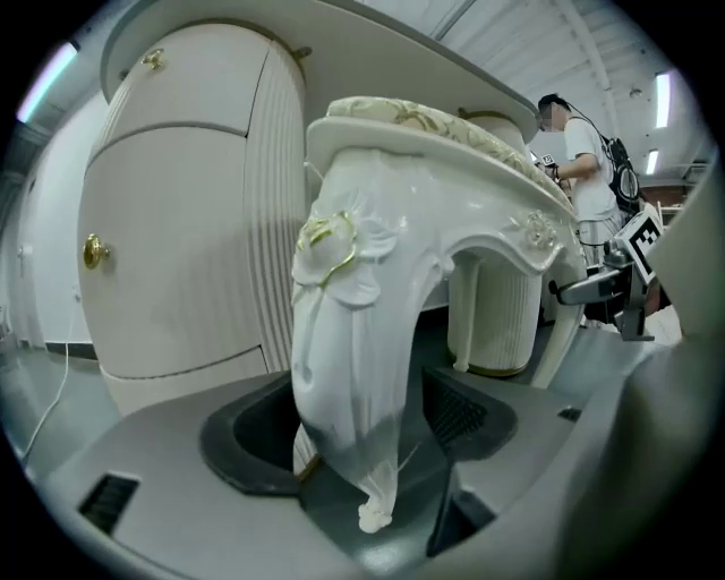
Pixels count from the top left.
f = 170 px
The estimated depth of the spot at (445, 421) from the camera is 5.8 cm.
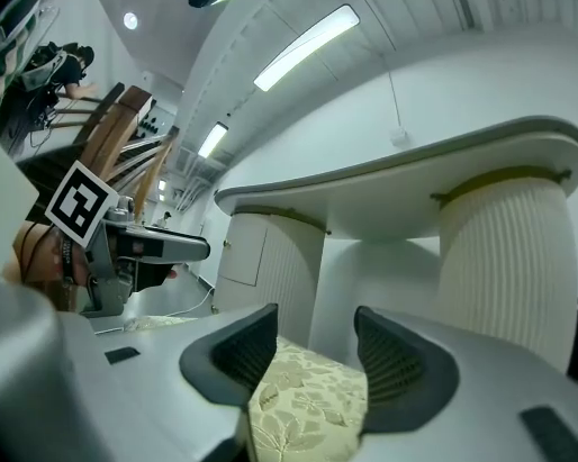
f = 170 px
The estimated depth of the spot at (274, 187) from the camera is 42.9 cm.
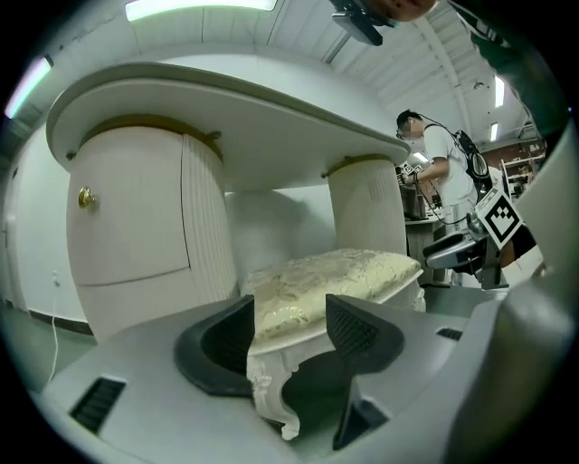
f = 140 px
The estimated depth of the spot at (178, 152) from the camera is 16.7 cm.
